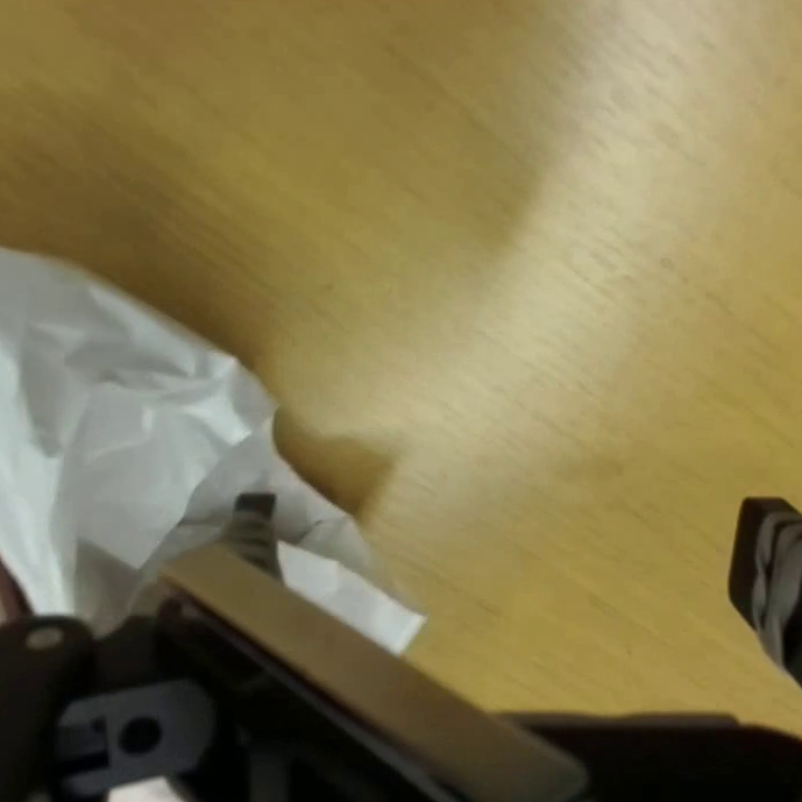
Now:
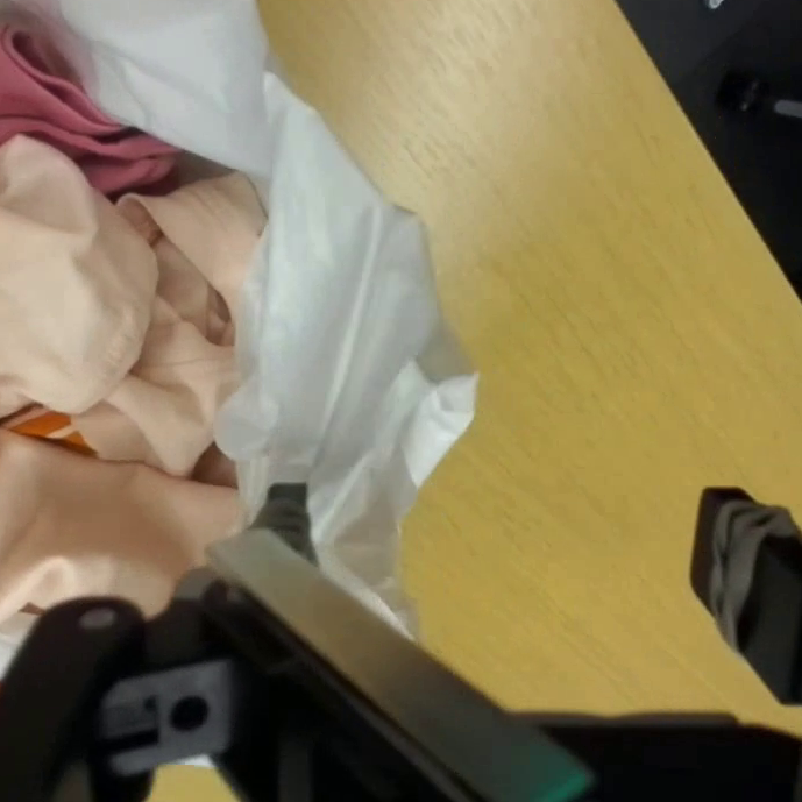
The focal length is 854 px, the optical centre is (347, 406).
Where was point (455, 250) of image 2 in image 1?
[660, 379]
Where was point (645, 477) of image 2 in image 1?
out of view
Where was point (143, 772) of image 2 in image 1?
on the gripper
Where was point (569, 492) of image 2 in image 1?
out of view
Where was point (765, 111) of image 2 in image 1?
out of view
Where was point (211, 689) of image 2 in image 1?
on the gripper
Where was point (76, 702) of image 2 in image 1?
on the gripper
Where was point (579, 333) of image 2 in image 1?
out of view
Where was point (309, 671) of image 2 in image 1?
on the gripper
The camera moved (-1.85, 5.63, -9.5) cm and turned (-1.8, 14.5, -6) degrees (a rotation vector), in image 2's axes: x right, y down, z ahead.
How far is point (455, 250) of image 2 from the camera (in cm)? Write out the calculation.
In image 1: (660, 379)
Lens distortion: small
With the camera's turn undone = (660, 379) rotated by (1.8, -14.5, 6) degrees = (434, 374)
Disparity in y = 374 - 250 = 124 px
Pixels from centre = 374 - 406 = -32 px
Depth = (focal length * move down - pixels from centre * move ahead) / disparity = (854 * 5.63 - (-32) * (-9.5)) / 124 = (4808.02 - 304) / 124 = 4504.02 / 124 = 36.3 cm
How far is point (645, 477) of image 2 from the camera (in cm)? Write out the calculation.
In image 1: out of view, so can't triangulate
Depth ≈ 44.9 cm
